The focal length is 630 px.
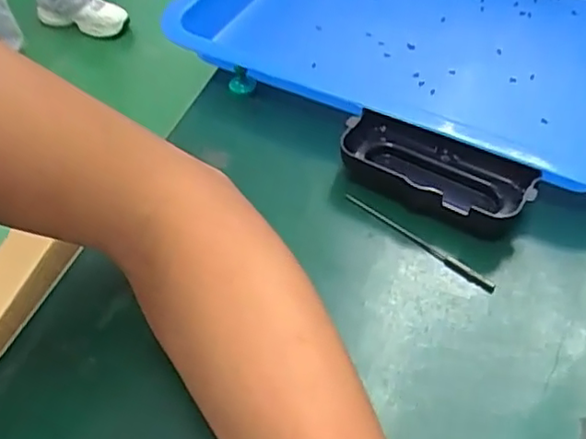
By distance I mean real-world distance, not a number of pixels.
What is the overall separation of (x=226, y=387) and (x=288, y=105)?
239 mm

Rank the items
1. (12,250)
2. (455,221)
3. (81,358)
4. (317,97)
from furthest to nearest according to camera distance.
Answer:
(12,250), (317,97), (455,221), (81,358)

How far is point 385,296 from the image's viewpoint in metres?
0.324

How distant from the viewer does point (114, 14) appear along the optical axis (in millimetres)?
1825

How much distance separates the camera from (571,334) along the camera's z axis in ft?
1.000

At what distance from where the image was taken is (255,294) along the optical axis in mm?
253

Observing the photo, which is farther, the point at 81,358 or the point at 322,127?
the point at 322,127

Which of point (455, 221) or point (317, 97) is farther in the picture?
point (317, 97)

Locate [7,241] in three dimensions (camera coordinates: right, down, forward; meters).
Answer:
(-0.380, 0.029, 0.848)

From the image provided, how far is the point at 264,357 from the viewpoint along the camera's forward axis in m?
0.237

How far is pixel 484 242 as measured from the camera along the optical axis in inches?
13.60

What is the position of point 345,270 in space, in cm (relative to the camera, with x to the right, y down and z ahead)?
(2.9, 2.8, 34.2)

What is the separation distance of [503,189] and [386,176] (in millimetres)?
71

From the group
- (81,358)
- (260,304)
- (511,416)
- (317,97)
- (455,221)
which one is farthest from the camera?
(317,97)

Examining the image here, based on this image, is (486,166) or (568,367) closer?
(568,367)

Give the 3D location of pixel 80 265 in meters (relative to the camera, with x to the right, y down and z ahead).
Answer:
(-0.108, 0.023, 0.323)

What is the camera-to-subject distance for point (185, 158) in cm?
30.0

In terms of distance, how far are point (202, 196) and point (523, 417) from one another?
0.573 feet

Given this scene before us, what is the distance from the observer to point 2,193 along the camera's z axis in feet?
0.815

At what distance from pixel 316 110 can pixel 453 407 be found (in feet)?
0.728

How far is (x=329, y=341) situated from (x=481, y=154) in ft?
0.560

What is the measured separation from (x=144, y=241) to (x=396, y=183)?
155 mm

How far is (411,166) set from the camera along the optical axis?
0.386 metres
